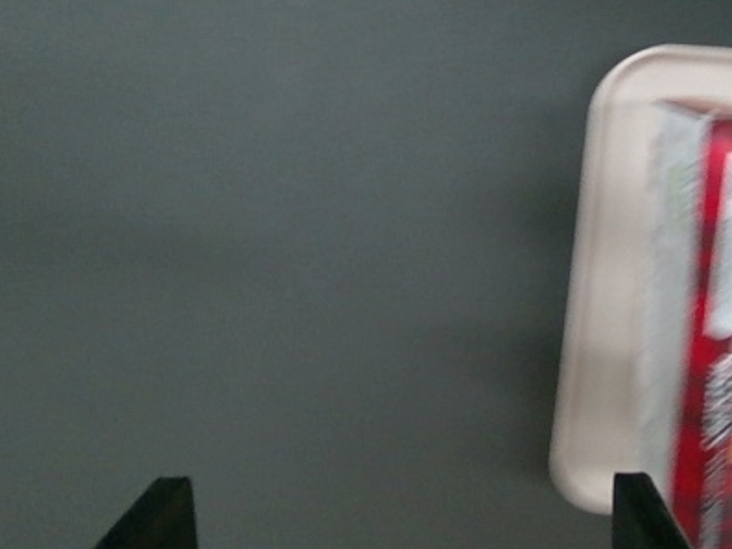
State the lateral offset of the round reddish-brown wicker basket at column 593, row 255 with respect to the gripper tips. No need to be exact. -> No round reddish-brown wicker basket in view, so I can't say.
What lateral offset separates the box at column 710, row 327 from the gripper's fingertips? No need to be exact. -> Right: 12 cm.
